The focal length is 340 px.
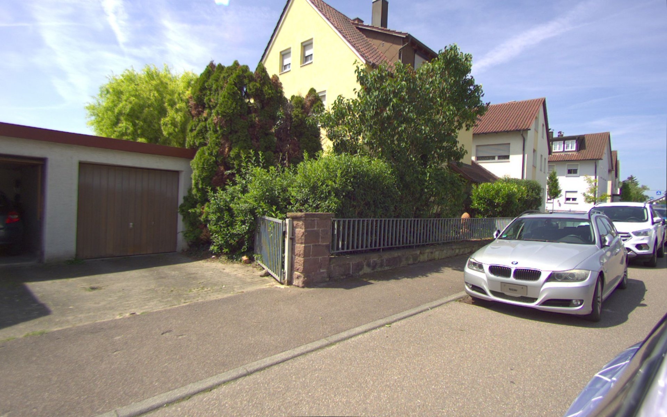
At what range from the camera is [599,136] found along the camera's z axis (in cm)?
3869

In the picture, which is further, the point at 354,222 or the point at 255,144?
the point at 255,144

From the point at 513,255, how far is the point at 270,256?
13.7 ft

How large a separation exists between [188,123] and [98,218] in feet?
10.6

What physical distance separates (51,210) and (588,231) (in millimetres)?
10448

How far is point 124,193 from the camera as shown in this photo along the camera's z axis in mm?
8348

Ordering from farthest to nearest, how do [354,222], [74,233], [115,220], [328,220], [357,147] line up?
[357,147], [115,220], [74,233], [354,222], [328,220]

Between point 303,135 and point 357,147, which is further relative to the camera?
point 357,147

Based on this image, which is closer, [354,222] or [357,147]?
[354,222]

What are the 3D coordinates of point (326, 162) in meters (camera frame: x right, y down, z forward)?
(-0.05, -0.82, 7.02)

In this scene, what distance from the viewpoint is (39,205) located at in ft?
23.4

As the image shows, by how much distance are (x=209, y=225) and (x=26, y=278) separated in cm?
346

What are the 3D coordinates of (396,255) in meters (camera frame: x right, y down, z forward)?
(1.48, 1.08, 7.54)

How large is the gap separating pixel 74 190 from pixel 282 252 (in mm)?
5015

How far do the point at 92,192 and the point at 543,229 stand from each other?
381 inches

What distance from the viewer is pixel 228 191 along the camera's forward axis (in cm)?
823

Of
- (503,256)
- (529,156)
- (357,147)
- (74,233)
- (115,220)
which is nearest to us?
(503,256)

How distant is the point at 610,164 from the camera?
41.3 meters

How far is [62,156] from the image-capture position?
7.25m

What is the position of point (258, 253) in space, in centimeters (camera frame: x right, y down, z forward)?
(-151, 102, 743)

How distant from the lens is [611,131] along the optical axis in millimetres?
38670

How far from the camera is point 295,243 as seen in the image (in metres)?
5.91

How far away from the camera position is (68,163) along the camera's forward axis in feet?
24.1
